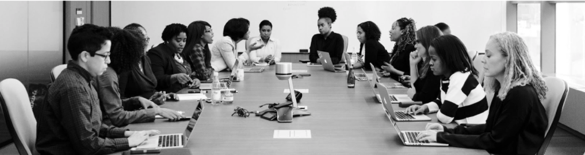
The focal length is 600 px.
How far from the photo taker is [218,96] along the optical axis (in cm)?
358

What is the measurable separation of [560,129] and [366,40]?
2.23 meters

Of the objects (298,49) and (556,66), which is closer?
(556,66)

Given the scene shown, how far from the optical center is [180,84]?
4.69 meters

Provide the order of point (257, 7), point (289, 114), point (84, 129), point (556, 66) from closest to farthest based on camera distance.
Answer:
point (84, 129), point (289, 114), point (556, 66), point (257, 7)

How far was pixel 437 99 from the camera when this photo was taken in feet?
10.8

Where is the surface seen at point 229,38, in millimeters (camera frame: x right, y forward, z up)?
(-671, 6434, 415)

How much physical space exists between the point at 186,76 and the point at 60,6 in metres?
2.52

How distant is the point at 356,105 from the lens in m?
3.59

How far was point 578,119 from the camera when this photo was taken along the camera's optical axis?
530 cm

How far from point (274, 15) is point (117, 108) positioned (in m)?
5.83

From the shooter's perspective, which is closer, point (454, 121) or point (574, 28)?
point (454, 121)

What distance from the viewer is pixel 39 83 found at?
5.87 meters

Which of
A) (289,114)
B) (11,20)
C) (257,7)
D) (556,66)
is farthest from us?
(257,7)

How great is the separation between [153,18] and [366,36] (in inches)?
136

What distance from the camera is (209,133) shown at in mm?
2711

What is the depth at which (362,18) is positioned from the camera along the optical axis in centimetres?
859

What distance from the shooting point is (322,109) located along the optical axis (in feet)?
11.2

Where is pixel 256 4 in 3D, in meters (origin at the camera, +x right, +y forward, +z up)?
(-0.52, 8.59, 1.05)

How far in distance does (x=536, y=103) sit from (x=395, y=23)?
11.5 feet

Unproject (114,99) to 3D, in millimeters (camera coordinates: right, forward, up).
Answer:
(-857, 2898, -104)

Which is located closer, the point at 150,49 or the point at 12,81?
the point at 12,81

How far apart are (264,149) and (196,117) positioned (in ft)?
1.63
